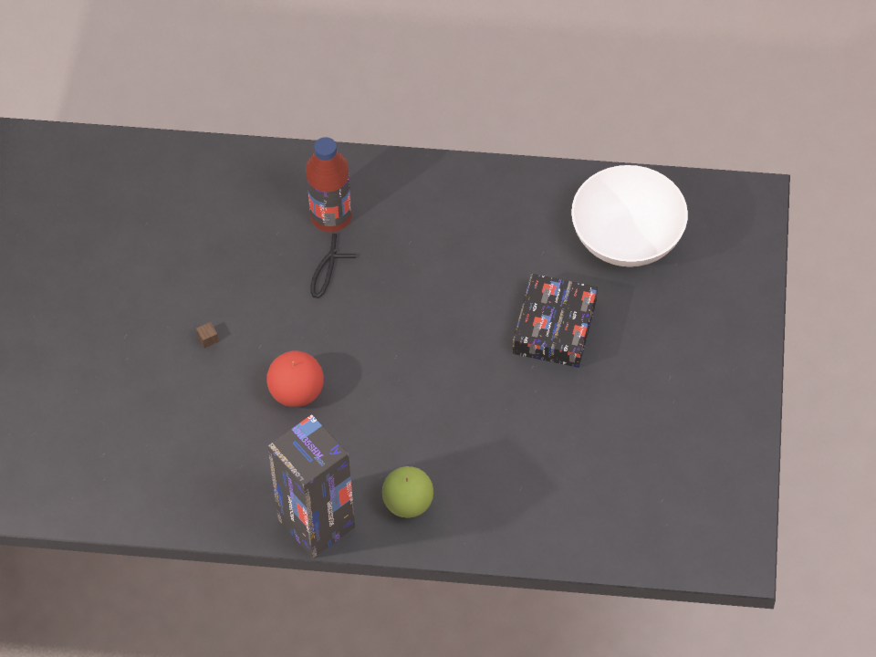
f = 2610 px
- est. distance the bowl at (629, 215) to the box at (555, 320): 0.22 metres
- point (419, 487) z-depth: 3.41 metres
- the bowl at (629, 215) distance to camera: 3.69 metres
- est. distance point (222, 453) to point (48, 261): 0.40 metres
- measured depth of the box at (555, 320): 3.56 metres
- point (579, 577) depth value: 3.40 metres
